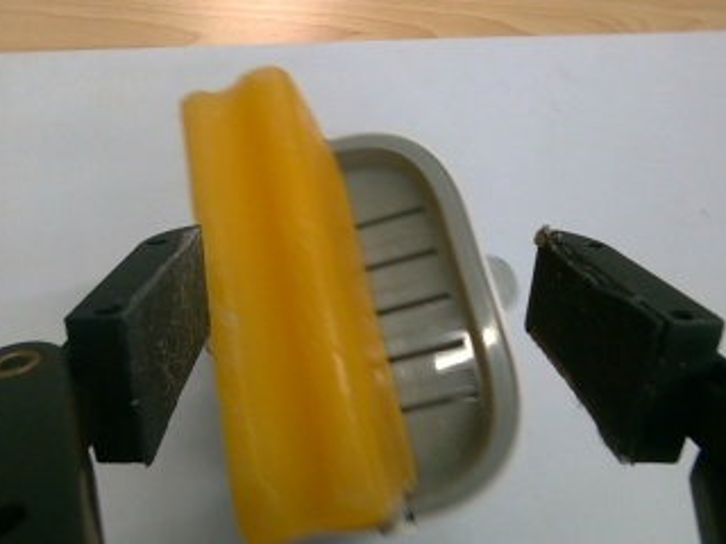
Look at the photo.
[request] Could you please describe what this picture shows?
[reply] A glossy yellow-orange bar with grooved sides rests partly over a grey slotted dish on a white surface, with a black gripper jaw on either side of the view.
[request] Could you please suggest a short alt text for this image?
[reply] A yellow bar lies across a grey dish between two black gripper jaws.
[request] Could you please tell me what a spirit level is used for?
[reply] A spirit level is used to check whether a surface is perfectly horizontal or vertical.
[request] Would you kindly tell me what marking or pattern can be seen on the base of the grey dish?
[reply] A row of parallel dark slots
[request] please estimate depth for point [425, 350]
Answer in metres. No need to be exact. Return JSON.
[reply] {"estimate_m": 0.17}
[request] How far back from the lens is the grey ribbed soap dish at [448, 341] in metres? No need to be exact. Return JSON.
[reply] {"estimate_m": 0.17}
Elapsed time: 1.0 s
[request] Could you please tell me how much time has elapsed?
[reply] The elapsed time is 1.0 s.
